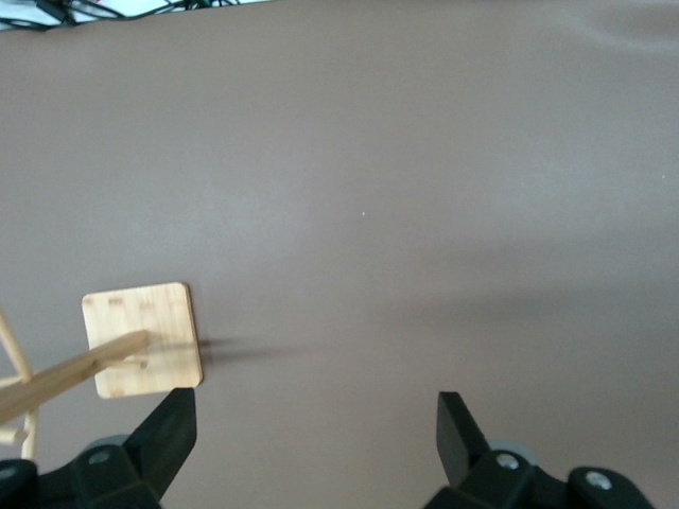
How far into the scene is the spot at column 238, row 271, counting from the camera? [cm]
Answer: 60.8
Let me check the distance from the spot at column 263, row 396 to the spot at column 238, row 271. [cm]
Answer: 19.1
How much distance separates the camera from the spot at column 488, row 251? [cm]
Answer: 59.6
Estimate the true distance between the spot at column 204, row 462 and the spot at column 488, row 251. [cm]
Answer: 53.6
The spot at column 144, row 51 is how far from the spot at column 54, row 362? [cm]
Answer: 48.7
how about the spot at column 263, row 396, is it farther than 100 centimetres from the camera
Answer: No
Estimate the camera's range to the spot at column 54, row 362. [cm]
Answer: 62.5
